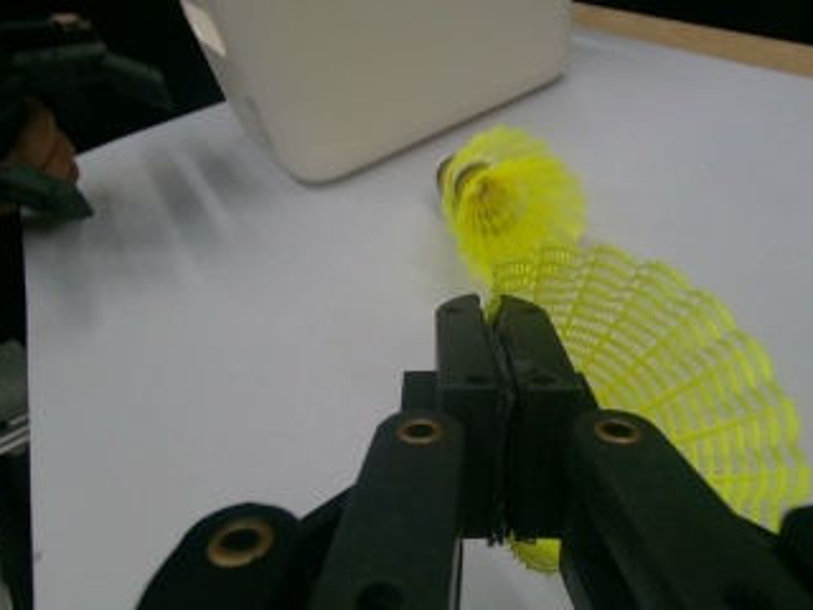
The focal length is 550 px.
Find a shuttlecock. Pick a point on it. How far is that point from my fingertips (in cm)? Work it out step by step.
Where the fingertips would meet: pixel (484, 337), depth ≈ 11.2 cm
Shuttlecock: pixel (511, 189), depth ≈ 27.6 cm
Ahead = object depth - fingertip depth = 27.6 - 11.2 = 16.4 cm
Right of the fingertips ≈ 2.7 cm
Down from the fingertips ≈ -6.4 cm
Straight-line distance = √(ahead² + right² + down²) = √(16.4² + 2.7² + (-6.4)²) = 17.8 cm
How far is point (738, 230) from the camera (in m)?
0.27
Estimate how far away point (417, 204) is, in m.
0.34
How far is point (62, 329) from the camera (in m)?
0.31
